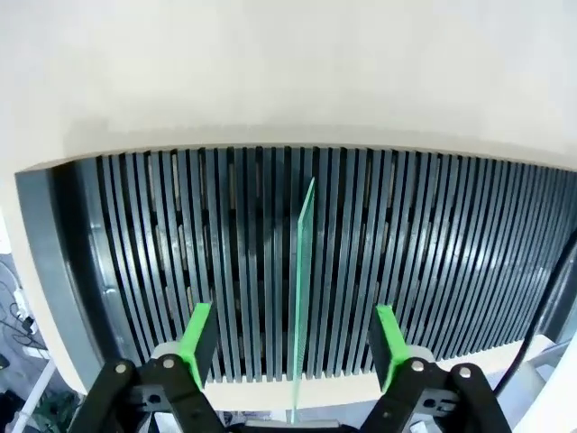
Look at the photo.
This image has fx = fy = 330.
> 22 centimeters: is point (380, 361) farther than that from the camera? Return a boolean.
False
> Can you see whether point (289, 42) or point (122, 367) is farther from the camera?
Point (289, 42)
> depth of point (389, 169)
18.3 centimeters
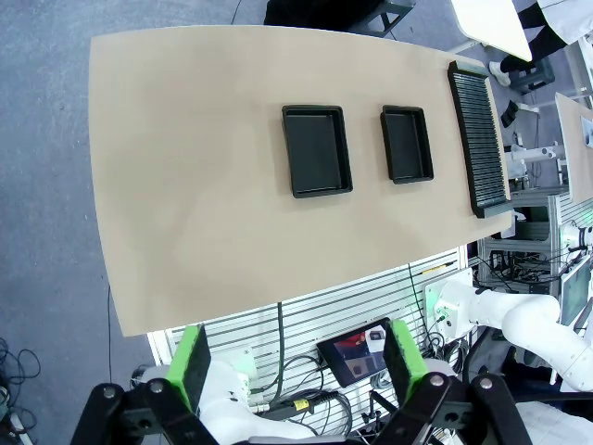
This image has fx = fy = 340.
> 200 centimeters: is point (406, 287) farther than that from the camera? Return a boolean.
False
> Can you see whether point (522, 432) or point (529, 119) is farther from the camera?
Point (529, 119)
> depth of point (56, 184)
116.8 centimeters
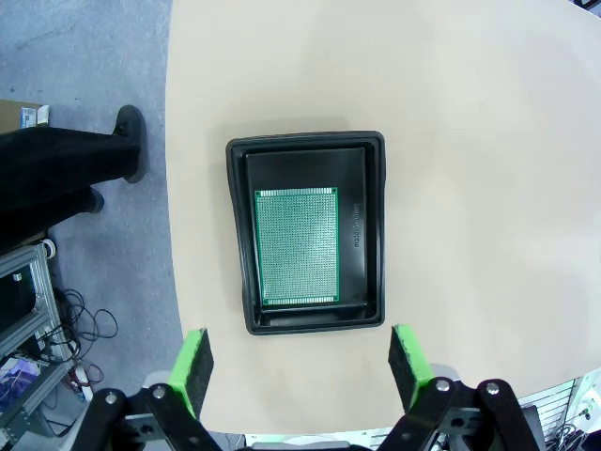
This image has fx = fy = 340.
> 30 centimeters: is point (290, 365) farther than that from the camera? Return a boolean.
True
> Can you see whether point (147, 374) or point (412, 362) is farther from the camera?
Point (147, 374)
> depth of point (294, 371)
36.9 centimeters
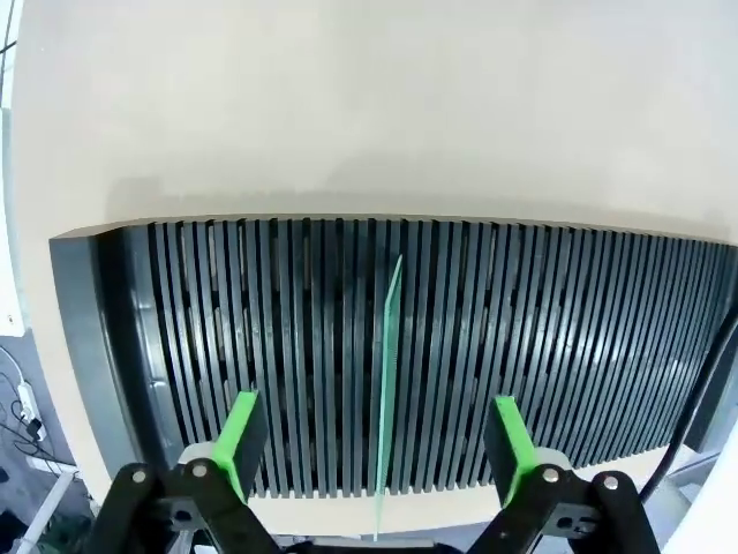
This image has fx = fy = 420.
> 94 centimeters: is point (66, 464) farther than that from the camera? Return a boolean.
True
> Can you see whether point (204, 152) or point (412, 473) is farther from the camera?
Point (412, 473)
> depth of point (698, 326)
24.0 centimeters
